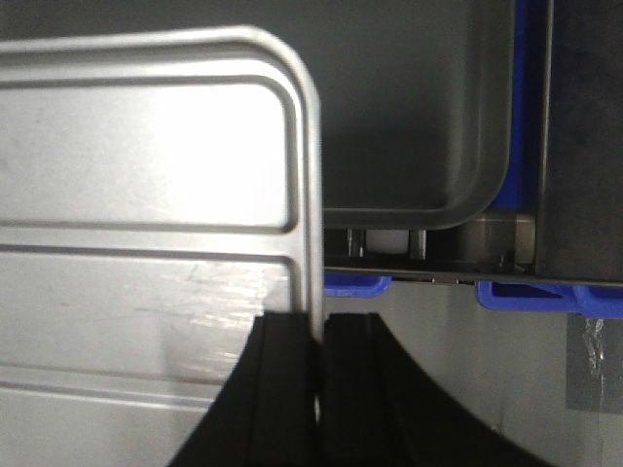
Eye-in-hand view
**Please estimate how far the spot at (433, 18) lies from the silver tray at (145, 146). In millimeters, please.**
approximately 173 millimeters

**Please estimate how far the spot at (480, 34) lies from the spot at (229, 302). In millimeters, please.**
approximately 198 millimeters

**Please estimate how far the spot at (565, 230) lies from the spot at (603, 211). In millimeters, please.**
approximately 20 millimeters

